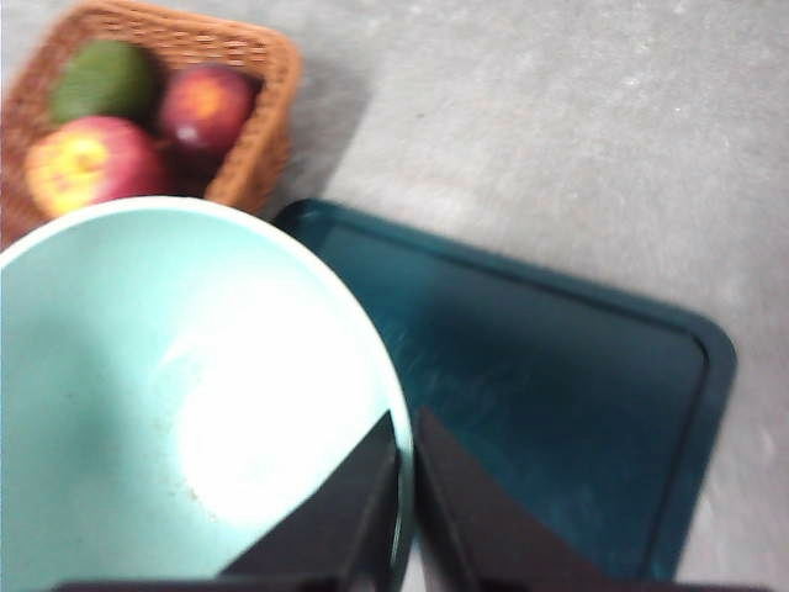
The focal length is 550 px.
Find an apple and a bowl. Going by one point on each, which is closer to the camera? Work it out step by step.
Apple: pixel (96, 159), depth ≈ 30.4 cm
Bowl: pixel (195, 373), depth ≈ 15.8 cm
Comparison: 15.8 < 30.4
Closer: bowl
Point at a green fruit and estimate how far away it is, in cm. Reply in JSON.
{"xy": [107, 79], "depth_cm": 33.4}
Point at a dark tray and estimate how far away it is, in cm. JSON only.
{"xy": [584, 389], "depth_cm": 28.1}
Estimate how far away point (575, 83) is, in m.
0.347
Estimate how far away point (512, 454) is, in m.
0.278
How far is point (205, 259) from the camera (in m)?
0.138
